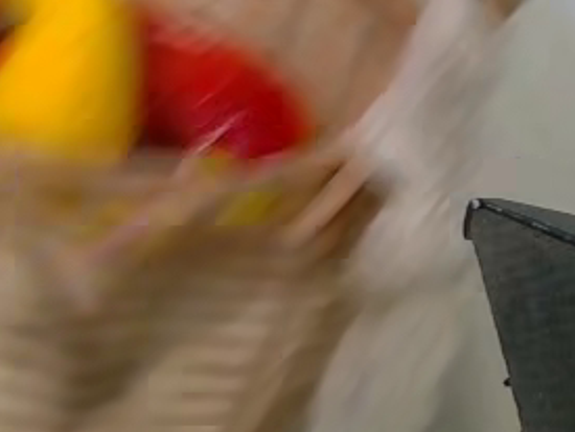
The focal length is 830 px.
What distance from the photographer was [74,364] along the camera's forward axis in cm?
14.8

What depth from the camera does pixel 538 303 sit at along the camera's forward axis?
9.3 cm

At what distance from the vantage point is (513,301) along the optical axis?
0.324 ft

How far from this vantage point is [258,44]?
0.270m

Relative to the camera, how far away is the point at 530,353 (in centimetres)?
9.5

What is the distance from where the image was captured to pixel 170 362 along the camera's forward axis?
0.541 ft

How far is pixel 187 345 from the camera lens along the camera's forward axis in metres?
0.163

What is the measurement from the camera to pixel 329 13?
263mm

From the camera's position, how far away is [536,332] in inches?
3.66
